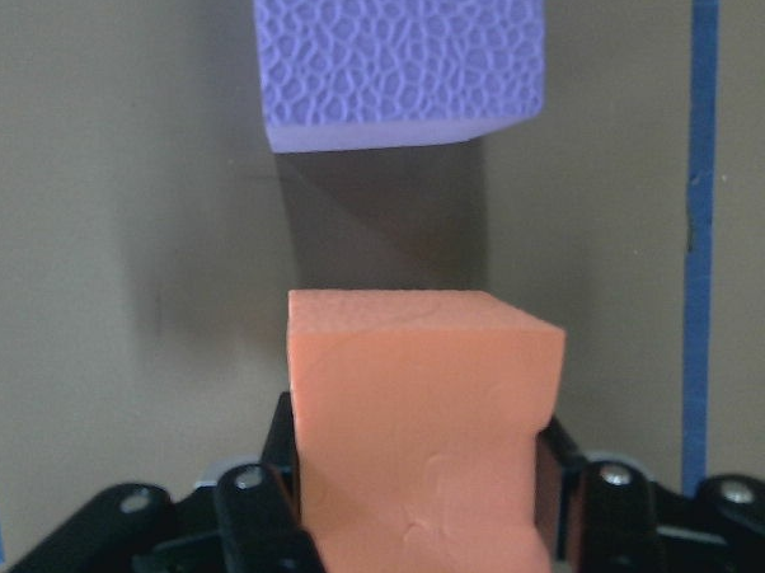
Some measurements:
the purple block at 376,60 offset from gripper (L/R) ... 0.9 cm to the left
finger-to-orange block at 425,388 gap ... 3.7 cm
Aim at the purple block at 376,60 image vertical direction ... up
